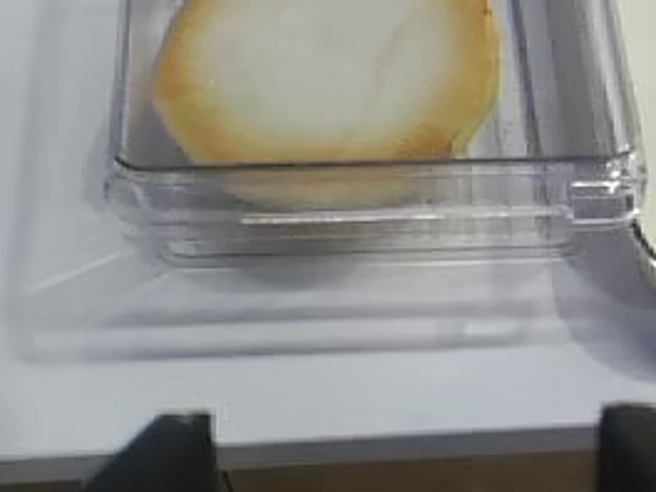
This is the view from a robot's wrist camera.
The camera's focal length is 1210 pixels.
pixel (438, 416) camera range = 32.0 cm
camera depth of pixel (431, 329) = 33.4 cm
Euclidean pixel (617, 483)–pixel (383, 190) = 19.6 cm
